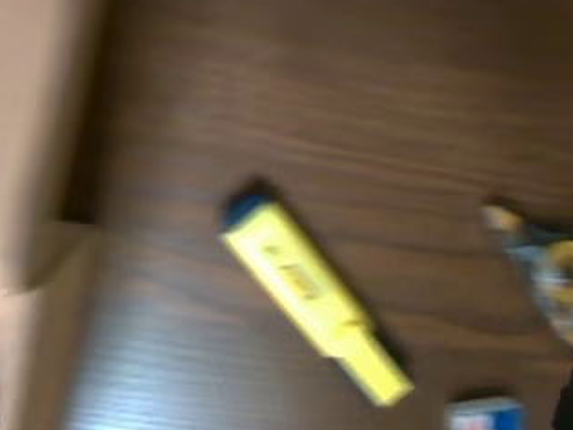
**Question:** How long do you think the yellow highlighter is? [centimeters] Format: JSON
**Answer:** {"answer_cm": 11.8}

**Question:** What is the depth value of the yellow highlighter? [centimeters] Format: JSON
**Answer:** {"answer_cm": 25.5}

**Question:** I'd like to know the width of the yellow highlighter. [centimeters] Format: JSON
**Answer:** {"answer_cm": 2.7}

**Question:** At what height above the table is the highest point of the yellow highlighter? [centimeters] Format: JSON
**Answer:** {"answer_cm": 1.5}

